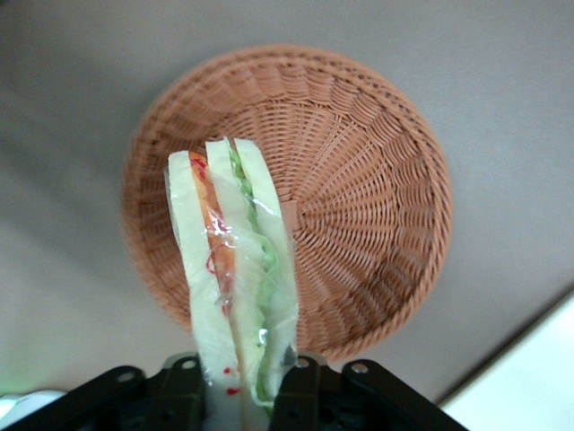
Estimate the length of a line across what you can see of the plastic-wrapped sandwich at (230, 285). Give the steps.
True size ≈ 3.5 cm
Edge pixels: (190, 292), (294, 275)
Size in the image = √((294 − 190)² + (292 − 275)²) = 105 px
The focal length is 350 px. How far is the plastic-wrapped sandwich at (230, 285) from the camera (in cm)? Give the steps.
Depth = focal length × true size ÷ size in the image = 350 × 3.5 ÷ 105 = 11.7 cm
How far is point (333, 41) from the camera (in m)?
0.307
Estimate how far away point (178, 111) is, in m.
0.294
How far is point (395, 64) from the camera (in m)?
0.307
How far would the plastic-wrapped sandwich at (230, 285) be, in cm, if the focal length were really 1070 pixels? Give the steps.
Depth = focal length × true size ÷ size in the image = 1070 × 3.5 ÷ 105 = 35.7 cm
